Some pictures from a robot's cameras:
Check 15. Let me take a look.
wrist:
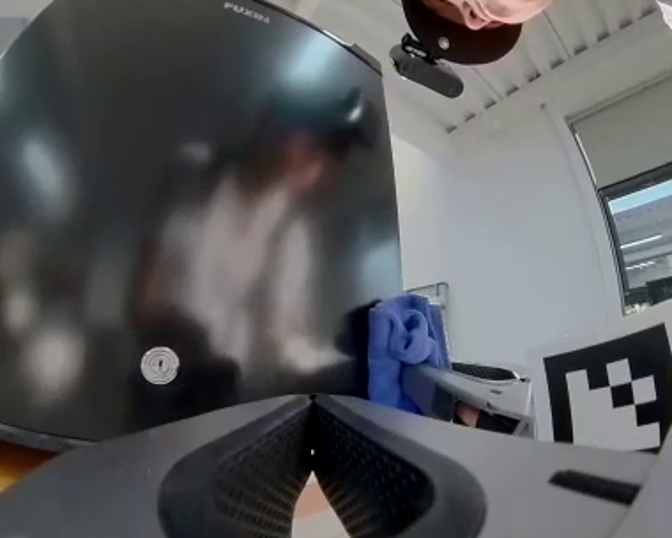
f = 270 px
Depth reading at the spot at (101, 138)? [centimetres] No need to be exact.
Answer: About 13 centimeters
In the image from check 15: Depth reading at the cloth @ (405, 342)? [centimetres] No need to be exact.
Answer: About 20 centimeters
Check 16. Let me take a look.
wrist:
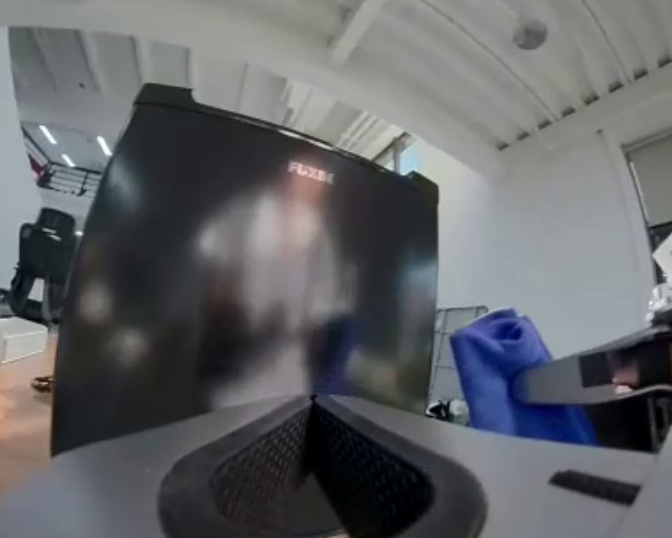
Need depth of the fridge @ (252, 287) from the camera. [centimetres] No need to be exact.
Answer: About 24 centimeters
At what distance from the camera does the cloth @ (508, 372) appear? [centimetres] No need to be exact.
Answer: About 16 centimeters
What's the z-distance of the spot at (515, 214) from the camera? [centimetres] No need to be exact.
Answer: About 232 centimeters
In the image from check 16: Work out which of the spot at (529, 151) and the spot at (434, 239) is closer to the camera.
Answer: The spot at (434, 239)
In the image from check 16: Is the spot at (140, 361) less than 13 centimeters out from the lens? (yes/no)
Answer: No
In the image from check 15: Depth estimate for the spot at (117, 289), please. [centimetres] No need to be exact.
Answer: About 13 centimeters
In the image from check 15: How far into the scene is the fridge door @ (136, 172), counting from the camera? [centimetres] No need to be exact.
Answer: About 14 centimeters
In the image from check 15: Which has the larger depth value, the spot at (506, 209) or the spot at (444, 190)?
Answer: The spot at (444, 190)
